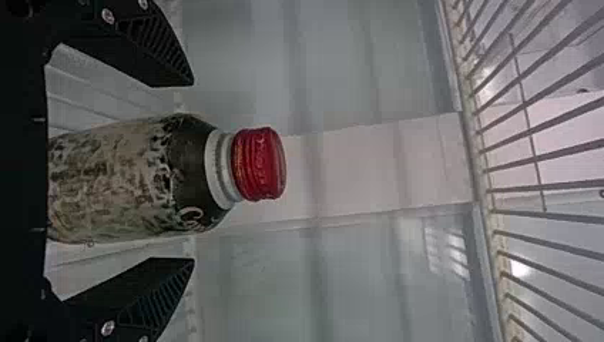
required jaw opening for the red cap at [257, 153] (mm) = 27
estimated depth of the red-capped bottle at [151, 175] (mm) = 140
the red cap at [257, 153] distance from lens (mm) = 148
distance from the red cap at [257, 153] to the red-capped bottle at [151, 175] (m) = 0.049
